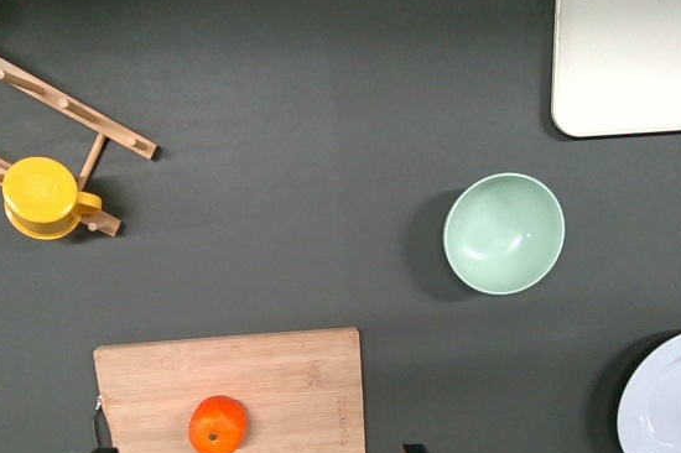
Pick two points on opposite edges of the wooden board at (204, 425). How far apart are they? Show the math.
True size ≈ 32.2 cm
Edges: (112, 432), (361, 415)
Size in the image = sqrt((361 - 112)^2 + (432 - 415)^2) = 250 px
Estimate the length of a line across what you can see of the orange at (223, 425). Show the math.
True size ≈ 6.9 cm
Edges: (188, 425), (247, 425)
Size in the image = 247 - 188 = 59 px
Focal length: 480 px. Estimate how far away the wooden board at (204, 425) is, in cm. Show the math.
Depth = focal length * true size / size in the image = 480 * 32.2 / 250 = 61.8 cm
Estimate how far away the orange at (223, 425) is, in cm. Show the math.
Depth = focal length * true size / size in the image = 480 * 6.9 / 59 = 56.1 cm
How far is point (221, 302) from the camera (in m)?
0.597
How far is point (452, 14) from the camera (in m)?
0.536
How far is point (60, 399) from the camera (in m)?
0.619
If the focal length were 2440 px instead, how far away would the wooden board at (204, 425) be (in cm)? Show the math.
Depth = focal length * true size / size in the image = 2440 * 32.2 / 250 = 314.3 cm
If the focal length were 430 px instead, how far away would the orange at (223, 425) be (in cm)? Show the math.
Depth = focal length * true size / size in the image = 430 * 6.9 / 59 = 50.3 cm
